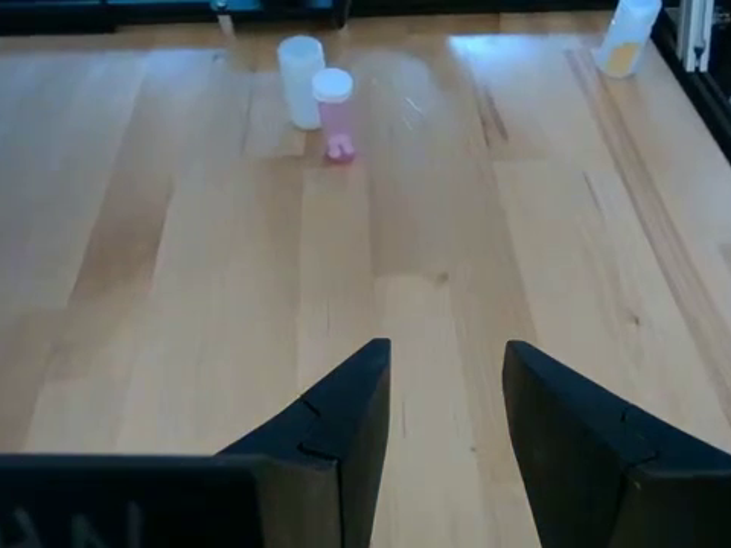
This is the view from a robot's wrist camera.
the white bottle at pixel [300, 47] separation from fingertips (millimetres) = 310
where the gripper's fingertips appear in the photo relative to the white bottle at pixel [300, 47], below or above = below
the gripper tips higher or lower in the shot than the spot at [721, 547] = higher
